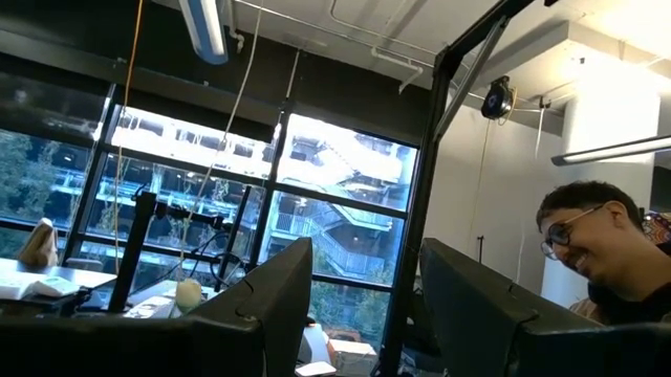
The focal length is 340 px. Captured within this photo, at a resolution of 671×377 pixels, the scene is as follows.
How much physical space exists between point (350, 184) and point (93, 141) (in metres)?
2.477

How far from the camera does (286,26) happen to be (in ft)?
10.447

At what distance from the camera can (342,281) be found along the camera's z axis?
366.5 cm

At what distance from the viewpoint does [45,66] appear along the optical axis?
2979 millimetres

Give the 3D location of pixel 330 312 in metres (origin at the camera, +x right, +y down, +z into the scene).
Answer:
(-0.086, 1.289, 3.619)

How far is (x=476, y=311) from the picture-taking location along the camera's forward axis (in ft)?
0.229

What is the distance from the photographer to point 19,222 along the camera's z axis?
2955 mm

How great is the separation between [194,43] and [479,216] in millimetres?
2980

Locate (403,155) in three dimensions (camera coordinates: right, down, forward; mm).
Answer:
(721, -409, 3817)

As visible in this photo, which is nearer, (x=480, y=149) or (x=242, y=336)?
(x=242, y=336)

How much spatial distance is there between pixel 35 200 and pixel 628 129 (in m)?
5.170

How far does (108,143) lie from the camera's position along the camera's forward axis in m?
3.125

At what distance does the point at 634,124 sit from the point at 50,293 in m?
4.270

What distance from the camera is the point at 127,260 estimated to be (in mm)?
1110

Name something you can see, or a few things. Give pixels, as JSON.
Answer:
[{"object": "person wearing glasses", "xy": [602, 257]}]

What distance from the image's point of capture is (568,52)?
2.628 m

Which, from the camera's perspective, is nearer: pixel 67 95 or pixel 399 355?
pixel 399 355

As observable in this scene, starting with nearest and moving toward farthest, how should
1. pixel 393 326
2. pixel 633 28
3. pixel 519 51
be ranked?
pixel 393 326, pixel 633 28, pixel 519 51
